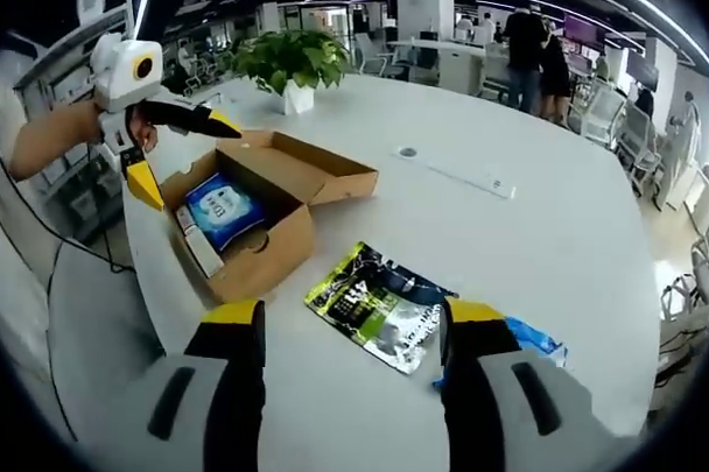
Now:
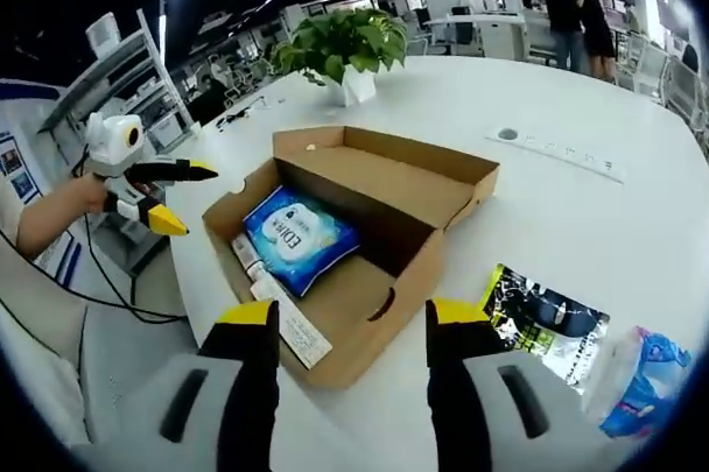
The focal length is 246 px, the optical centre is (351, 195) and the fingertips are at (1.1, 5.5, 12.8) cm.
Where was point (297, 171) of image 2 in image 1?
[230, 162]
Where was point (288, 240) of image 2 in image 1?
[217, 211]
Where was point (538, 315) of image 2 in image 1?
[387, 282]
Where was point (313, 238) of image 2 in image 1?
[233, 211]
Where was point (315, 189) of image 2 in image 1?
[240, 176]
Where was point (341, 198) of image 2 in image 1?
[255, 183]
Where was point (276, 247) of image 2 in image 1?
[208, 216]
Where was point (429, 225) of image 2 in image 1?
[299, 201]
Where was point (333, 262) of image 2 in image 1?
[245, 229]
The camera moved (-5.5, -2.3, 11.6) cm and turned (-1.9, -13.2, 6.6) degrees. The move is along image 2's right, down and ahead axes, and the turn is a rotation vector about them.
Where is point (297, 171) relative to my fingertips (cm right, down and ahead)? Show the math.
Same point in image 1: (230, 162)
Lens distortion: small
Corrected for the turn = (230, 162) rotated by (1.9, 13.2, -6.6) degrees = (291, 167)
Shift in x = 291 - 297 = -6 px, too small to triangulate
Depth by eye ≈ 33.6 cm
Right of the camera = (x - centre x) * depth / focal length = (297 - 351) * 33.6 / 246 = -7.4 cm
Down from the camera = (y - centre y) * depth / focal length = (171 - 195) * 33.6 / 246 = -3.3 cm
From the fingertips = (right, down, depth) - fingertips = (-7.4, -3.3, 33.6) - (1.1, 5.5, 12.8) = (-8.5, -8.8, 20.8) cm
Between the fingers? no
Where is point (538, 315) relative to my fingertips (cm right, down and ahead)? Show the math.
Same point in image 1: (387, 282)
Lens distortion: too large to triangulate
Depth by eye ≈ 16.4 cm
Right of the camera ≈ 18.0 cm
Down from the camera ≈ 11.6 cm
From the fingertips = (right, down, depth) - fingertips = (18.0, 11.6, 16.4) - (1.1, 5.5, 12.8) = (16.9, 6.1, 3.6) cm
Between the fingers? no
